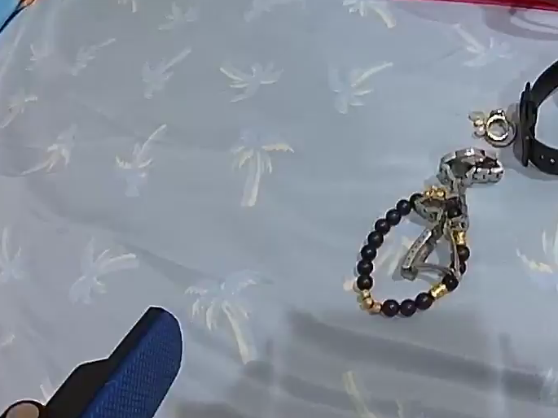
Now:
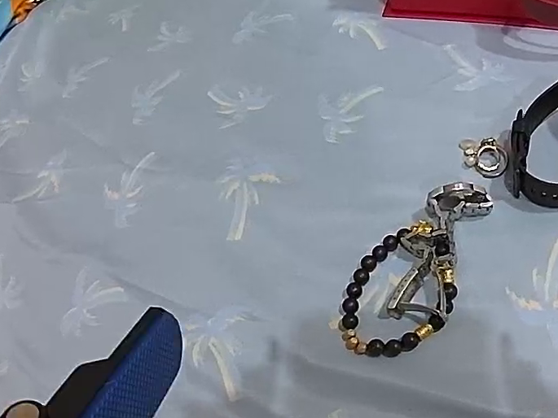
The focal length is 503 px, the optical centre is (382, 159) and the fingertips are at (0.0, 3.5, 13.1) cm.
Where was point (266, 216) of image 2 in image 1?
[277, 184]
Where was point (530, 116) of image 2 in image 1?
[538, 89]
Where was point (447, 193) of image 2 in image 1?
[459, 158]
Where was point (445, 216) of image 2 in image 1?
[457, 181]
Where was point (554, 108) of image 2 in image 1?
out of view
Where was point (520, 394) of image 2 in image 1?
[533, 353]
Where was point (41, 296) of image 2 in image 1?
[49, 266]
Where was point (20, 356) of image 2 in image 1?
[27, 326]
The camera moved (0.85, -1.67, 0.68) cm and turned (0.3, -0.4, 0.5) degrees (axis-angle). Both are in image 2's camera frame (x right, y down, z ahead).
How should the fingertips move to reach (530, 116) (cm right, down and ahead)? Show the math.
Same point in image 1: (538, 89)
Lens distortion: too large to triangulate
Depth by eye ~ 28.0 cm
Right of the camera ~ 8.6 cm
Down from the camera ~ -2.5 cm
Offset = (right, down, depth) - fingertips = (8.6, -2.5, 28.0) - (0.0, 3.5, 13.1) = (8.6, -6.0, 14.9) cm
Is that point where the fingertips would close? no
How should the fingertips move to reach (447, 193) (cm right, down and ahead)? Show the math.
Same point in image 1: (459, 158)
Lens distortion: small
With the camera's turn undone = (459, 158) rotated by (-0.3, 0.4, -0.5) degrees = (463, 160)
Disparity in y = 160 - 193 = -33 px
Pixels from centre = 160 - 159 = 1 px
Depth = (focal length * move down - pixels from centre * move ahead) / disparity = (503 * (-1.67) - 1 * 0.68) / (-33) = (-840.01 - 0.68) / (-33) = -840.69 / (-33) = 25.5 cm
Right of the camera = (x - centre x) * depth / focal length = (447 - 382) * 25.5 / 503 = 3.3 cm
Down from the camera = (y - centre y) * depth / focal length = (193 - 159) * 25.5 / 503 = 1.7 cm
Offset = (right, down, depth) - fingertips = (3.3, 1.7, 25.5) - (0.0, 3.5, 13.1) = (3.3, -1.8, 12.4) cm
Is that point where the fingertips would close? no
